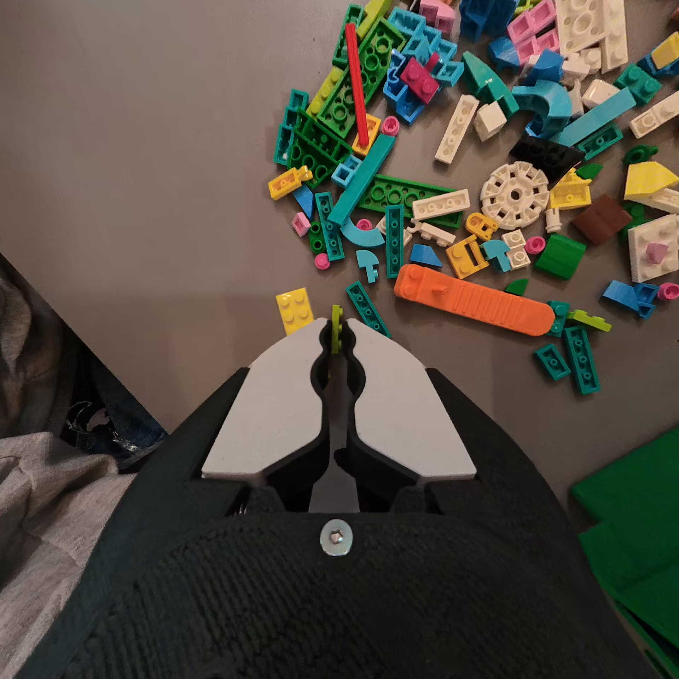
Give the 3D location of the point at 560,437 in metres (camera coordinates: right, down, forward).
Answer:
(0.110, 0.049, 0.142)

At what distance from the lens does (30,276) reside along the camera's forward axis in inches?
6.52

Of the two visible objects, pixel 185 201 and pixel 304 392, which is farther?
pixel 185 201

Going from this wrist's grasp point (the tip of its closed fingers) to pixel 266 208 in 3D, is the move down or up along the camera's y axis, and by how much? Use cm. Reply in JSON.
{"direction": "up", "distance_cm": 5.9}

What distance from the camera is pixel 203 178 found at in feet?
0.487

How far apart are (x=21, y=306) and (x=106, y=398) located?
127 millimetres

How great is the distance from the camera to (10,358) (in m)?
0.209

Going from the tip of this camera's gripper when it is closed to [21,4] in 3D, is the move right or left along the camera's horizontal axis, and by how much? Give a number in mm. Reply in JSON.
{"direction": "left", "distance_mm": 165}

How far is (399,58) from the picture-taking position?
0.405 ft

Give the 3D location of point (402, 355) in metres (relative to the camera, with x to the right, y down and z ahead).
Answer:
(0.023, 0.006, 0.102)

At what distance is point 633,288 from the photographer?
12.9 centimetres

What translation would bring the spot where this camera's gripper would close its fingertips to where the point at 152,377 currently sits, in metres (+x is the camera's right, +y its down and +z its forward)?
(-0.107, 0.030, 0.020)

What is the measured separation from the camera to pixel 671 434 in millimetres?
130

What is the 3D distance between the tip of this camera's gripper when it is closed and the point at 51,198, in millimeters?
176

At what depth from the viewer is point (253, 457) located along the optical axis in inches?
2.65

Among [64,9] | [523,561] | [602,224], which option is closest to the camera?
[523,561]

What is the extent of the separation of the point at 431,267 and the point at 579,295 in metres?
0.069

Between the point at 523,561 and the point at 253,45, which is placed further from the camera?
the point at 253,45

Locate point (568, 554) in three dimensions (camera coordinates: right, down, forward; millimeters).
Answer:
(41, 39, 51)

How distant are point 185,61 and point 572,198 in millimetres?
196

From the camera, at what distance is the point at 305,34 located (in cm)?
13.5

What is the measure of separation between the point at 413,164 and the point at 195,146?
11.1cm

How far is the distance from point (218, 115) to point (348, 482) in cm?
20.4

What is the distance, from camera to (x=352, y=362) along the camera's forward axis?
10.0 cm

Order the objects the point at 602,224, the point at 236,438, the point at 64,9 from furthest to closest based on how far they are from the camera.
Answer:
the point at 64,9
the point at 602,224
the point at 236,438

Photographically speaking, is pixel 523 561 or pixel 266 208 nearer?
pixel 523 561
